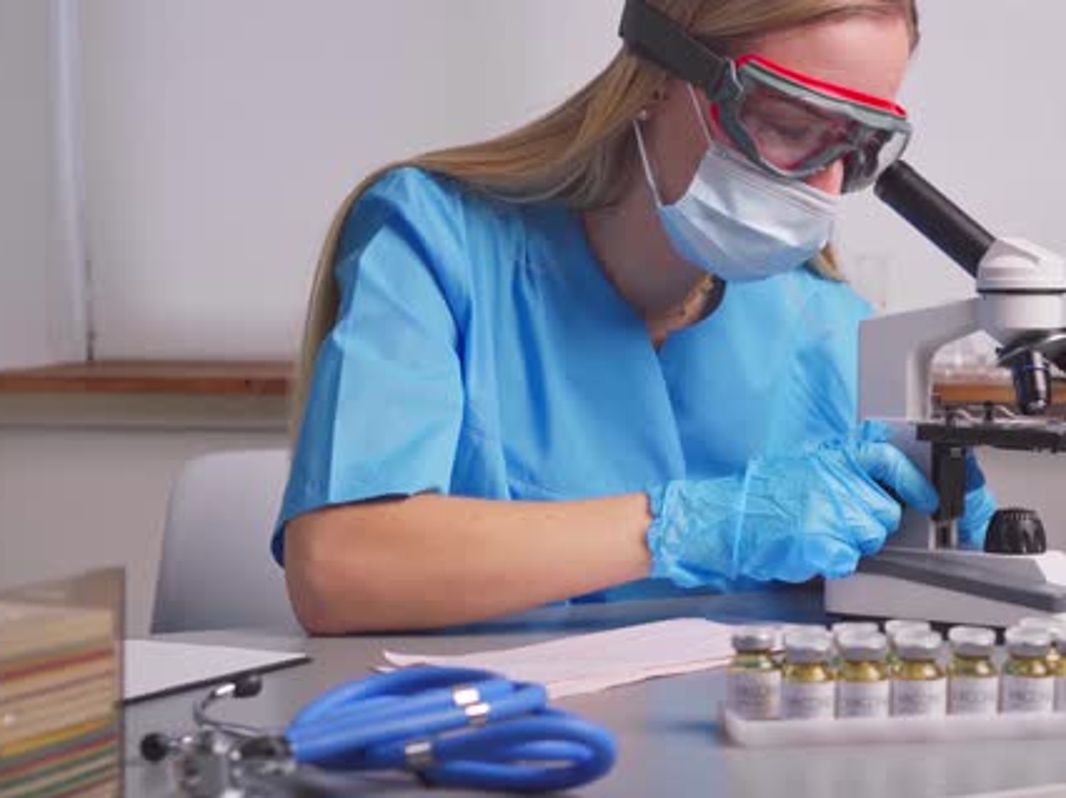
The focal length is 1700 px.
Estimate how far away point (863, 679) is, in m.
1.028
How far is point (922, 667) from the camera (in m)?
1.033
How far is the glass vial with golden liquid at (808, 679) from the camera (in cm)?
102.4
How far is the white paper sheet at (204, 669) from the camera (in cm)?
123.9
